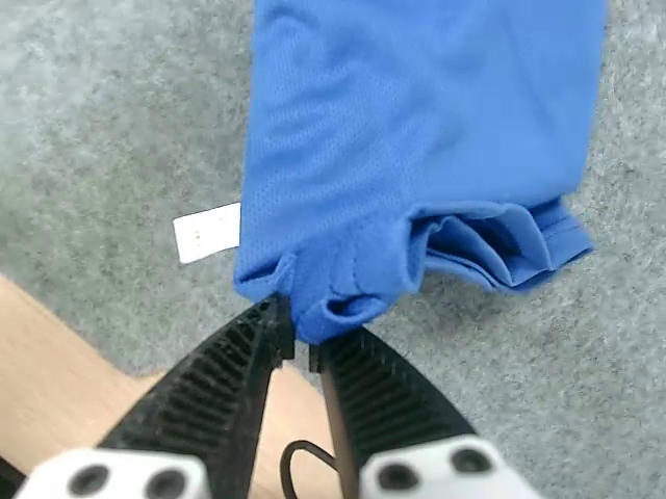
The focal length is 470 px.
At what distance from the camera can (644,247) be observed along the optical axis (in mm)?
210

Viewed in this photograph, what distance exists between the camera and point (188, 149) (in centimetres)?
19.8

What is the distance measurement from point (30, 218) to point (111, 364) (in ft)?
0.233

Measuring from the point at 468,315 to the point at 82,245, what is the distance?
17.2 centimetres

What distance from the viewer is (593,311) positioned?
21.5 cm

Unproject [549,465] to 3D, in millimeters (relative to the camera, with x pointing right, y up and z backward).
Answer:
(106, -106, -226)

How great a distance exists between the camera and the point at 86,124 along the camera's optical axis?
19.5cm

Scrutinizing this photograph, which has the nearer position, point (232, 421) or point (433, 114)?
point (232, 421)

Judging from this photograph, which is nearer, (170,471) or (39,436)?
(170,471)

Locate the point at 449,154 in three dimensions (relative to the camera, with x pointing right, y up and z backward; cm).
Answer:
(4.8, 3.5, -18.8)

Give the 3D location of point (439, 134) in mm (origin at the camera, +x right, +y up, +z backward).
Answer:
(45, 43, -187)

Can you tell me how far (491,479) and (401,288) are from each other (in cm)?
4.6

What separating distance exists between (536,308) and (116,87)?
0.671 feet

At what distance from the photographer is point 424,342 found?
8.47 inches

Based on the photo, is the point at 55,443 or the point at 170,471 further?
the point at 55,443

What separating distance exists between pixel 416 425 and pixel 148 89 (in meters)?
0.169

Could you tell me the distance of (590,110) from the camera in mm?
199

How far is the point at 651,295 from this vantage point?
214 mm

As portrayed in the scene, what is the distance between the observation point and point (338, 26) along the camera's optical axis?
179mm

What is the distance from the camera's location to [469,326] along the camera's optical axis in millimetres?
215

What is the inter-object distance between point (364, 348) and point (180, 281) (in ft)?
0.390
